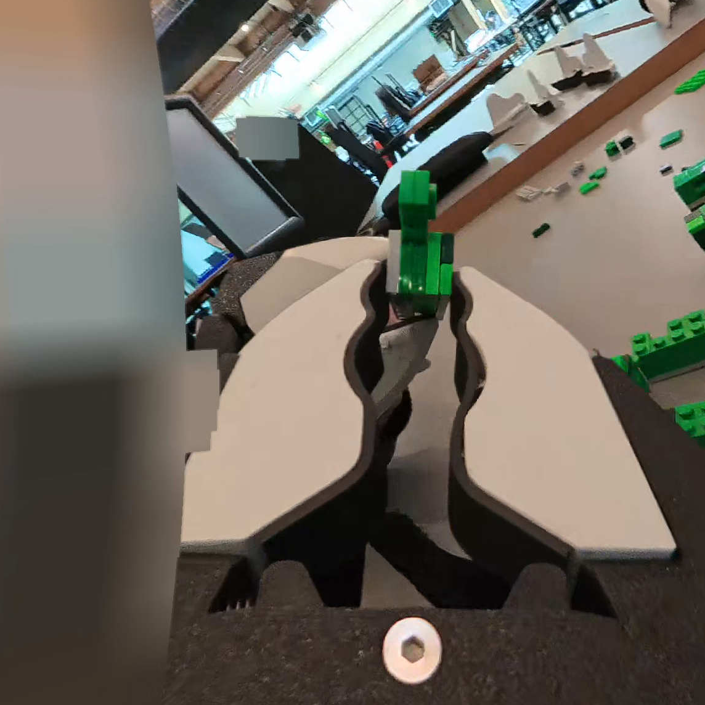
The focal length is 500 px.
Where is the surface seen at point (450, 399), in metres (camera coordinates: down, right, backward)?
(0.027, 0.067, -0.321)

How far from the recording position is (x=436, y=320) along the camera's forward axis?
0.487 ft

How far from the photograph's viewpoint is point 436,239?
4.68 inches

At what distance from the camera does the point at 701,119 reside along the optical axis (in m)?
0.350

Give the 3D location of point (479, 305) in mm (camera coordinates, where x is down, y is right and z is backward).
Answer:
(-11, 29, -105)

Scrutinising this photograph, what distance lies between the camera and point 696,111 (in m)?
0.369

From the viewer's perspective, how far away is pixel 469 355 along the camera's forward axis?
9.3cm

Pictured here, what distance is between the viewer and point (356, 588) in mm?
251

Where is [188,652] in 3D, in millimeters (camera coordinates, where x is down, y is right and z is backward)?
(29, -15, -55)

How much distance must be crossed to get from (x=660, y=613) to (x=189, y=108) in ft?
3.377

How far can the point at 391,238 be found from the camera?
0.124m

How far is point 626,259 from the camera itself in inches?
11.33

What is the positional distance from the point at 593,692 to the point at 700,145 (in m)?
0.408

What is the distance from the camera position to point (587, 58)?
54.8 cm
